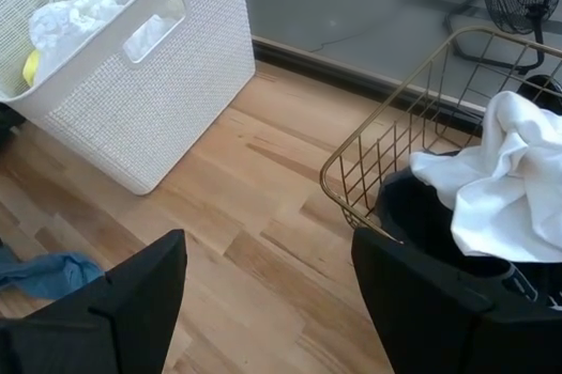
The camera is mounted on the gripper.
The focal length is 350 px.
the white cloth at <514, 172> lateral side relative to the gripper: Right
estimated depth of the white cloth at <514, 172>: 25.3 cm
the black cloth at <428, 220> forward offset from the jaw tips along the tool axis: 18.6 cm
